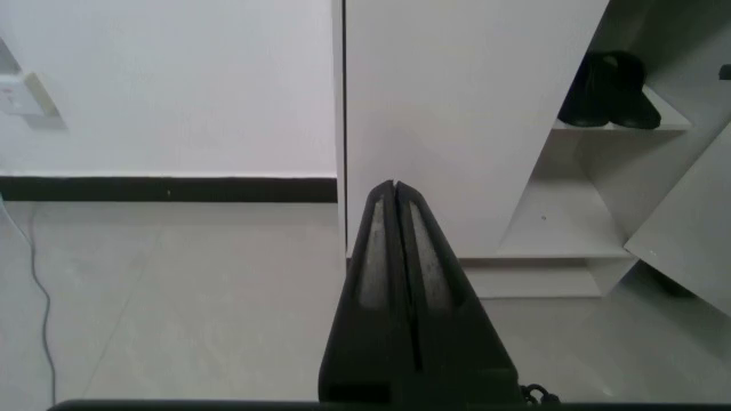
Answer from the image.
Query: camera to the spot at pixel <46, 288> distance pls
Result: 74.0 cm.
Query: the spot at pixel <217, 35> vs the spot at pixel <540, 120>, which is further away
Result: The spot at pixel <217, 35>.
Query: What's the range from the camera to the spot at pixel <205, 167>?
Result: 83.5 cm.
